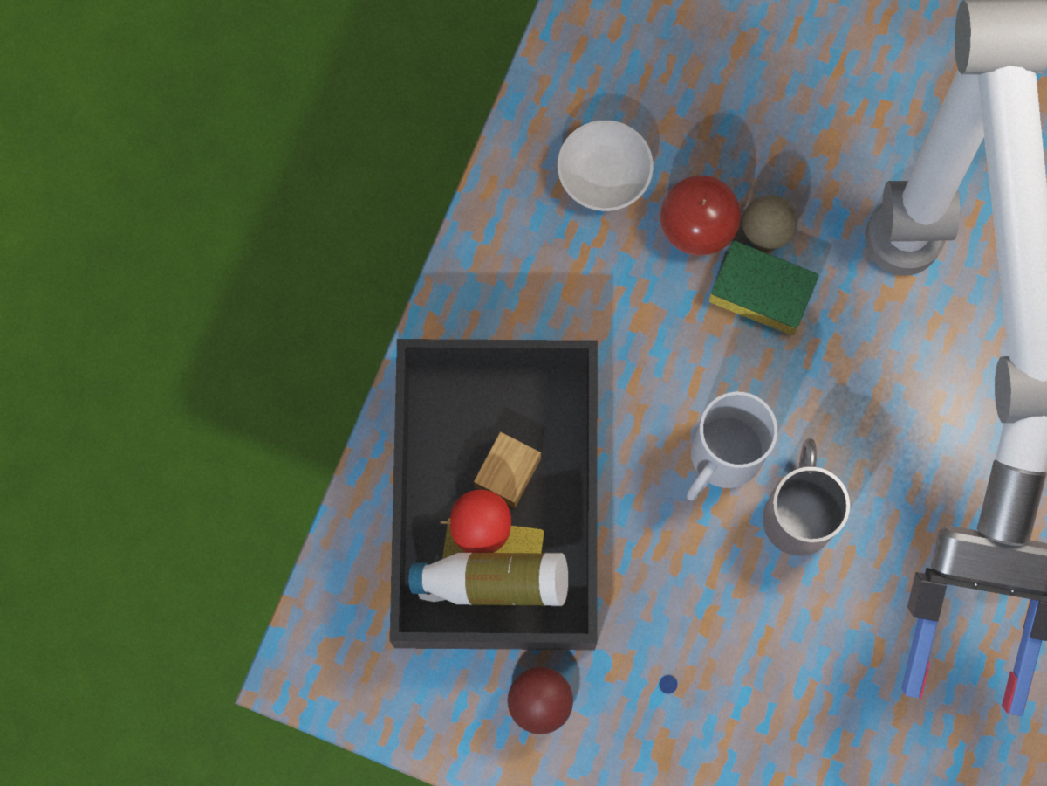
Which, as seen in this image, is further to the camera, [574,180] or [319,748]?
[319,748]

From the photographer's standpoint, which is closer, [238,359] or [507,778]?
[507,778]

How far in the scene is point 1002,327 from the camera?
6.614ft

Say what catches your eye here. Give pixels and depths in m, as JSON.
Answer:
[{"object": "mug", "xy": [732, 440], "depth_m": 1.986}, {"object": "bottle", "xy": [495, 578], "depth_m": 1.849}]

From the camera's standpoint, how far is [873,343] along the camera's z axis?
2012mm

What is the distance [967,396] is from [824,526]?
203 mm

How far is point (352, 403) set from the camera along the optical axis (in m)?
2.884

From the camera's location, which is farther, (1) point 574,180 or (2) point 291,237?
(2) point 291,237

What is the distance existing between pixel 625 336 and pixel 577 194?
0.158 metres

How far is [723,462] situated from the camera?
1.872 metres

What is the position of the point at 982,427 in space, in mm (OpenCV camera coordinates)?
(471, 35, 1992)

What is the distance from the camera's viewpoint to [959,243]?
2036mm

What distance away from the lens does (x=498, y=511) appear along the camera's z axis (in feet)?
6.171

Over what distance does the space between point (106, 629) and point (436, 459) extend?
39.80 inches

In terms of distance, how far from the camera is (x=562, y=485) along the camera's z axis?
1978 mm

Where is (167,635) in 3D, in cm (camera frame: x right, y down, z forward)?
(-51.5, 35.0, 280.9)

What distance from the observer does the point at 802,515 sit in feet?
6.459

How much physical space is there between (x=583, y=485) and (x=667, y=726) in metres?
0.255
